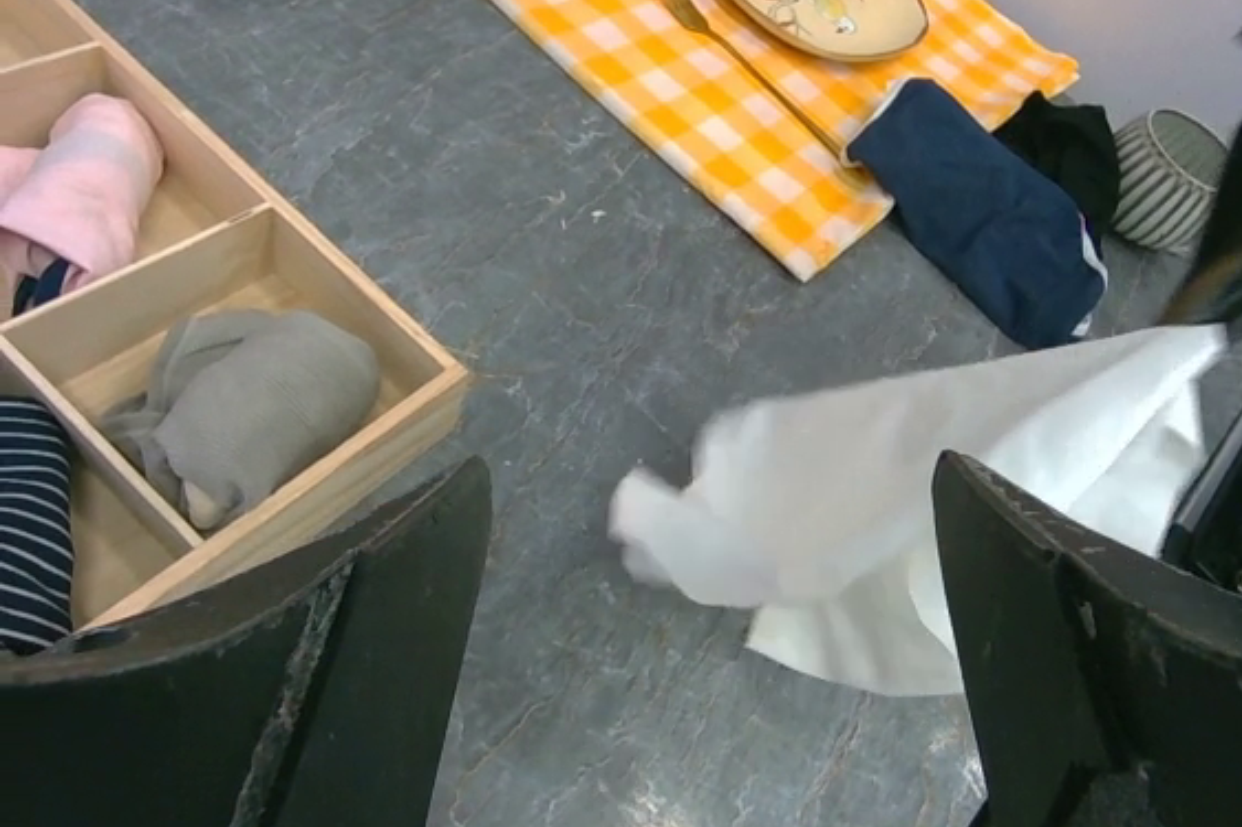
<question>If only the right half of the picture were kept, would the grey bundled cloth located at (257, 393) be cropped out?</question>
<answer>yes</answer>
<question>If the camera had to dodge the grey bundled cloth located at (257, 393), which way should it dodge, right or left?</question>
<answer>right</answer>
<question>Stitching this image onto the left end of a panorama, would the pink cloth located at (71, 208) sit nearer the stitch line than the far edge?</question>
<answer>no</answer>
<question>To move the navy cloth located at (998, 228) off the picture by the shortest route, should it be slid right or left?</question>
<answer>right</answer>
